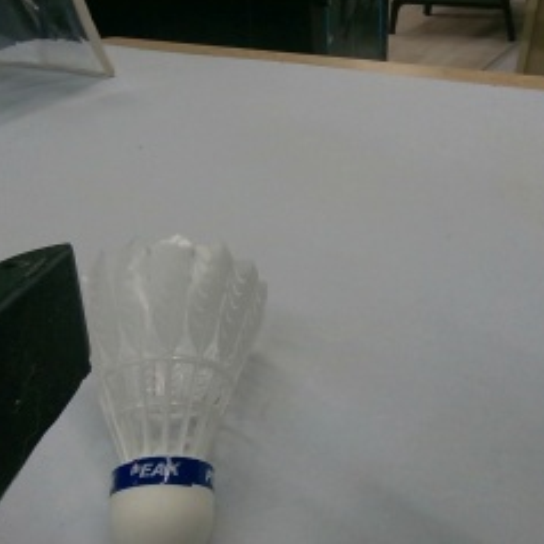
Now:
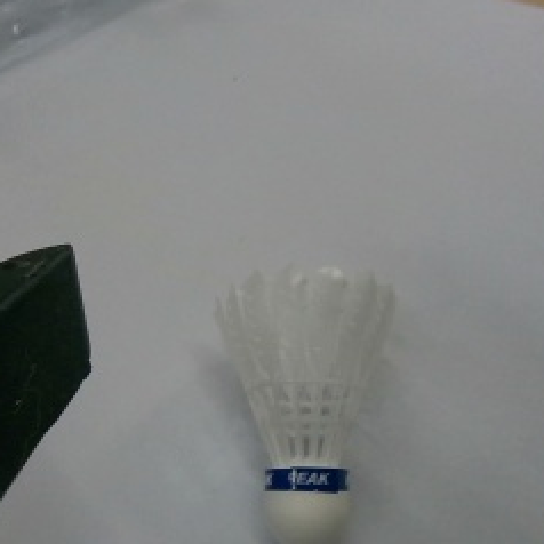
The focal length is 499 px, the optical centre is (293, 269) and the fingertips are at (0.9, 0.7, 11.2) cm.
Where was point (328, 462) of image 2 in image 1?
[181, 452]
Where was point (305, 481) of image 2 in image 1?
[149, 472]
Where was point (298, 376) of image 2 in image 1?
[142, 354]
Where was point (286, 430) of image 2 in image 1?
[133, 420]
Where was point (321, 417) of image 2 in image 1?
[170, 399]
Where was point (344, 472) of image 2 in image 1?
[202, 464]
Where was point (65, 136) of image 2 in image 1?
out of view
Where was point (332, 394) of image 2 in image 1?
[182, 371]
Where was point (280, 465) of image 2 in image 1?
[125, 461]
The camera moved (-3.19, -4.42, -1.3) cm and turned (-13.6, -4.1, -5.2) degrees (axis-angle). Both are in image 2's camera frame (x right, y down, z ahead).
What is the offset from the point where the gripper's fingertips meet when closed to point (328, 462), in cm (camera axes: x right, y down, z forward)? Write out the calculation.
Match in image 1: (181, 452)
Lens distortion: small
Without the rotation = (181, 452) rotated by (13.6, 4.1, 5.2) degrees = (213, 316)
Parallax in y = 316 - 462 = -146 px
Pixels from centre = 316 - 269 = 47 px
Depth = (focal length * move down - pixels from centre * move ahead) / parallax = (499 * (-4.42) - 47 * (-1.3)) / (-146) = (-2205.58 - (-61.1)) / (-146) = -2144.48 / (-146) = 14.7 cm
Right of the camera = (x - centre x) * depth / focal length = (328 - 293) * 14.7 / 499 = 1.0 cm
Down from the camera = (y - centre y) * depth / focal length = (462 - 269) * 14.7 / 499 = 5.7 cm
Offset = (right, down, depth) - fingertips = (1.0, 5.7, 14.7) - (0.9, 0.7, 11.2) = (0.1, 5.0, 3.5) cm
Would the fingertips close on that exact spot? no
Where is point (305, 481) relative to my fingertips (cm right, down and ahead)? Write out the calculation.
Match in image 1: (149, 472)
Lens distortion: small
Without the rotation = (149, 472) rotated by (13.6, 4.1, 5.2) degrees = (183, 331)
Parallax in y = 331 - 481 = -150 px
Pixels from centre = 331 - 269 = 62 px
Depth = (focal length * move down - pixels from centre * move ahead) / parallax = (499 * (-4.42) - 62 * (-1.3)) / (-150) = (-2205.58 - (-80.6)) / (-150) = -2124.98 / (-150) = 14.2 cm
Right of the camera = (x - centre x) * depth / focal length = (305 - 293) * 14.2 / 499 = 0.3 cm
Down from the camera = (y - centre y) * depth / focal length = (481 - 269) * 14.2 / 499 = 6.0 cm
Offset = (right, down, depth) - fingertips = (0.3, 6.0, 14.2) - (0.9, 0.7, 11.2) = (-0.6, 5.3, 3.0) cm
Would the fingertips close on that exact spot? no
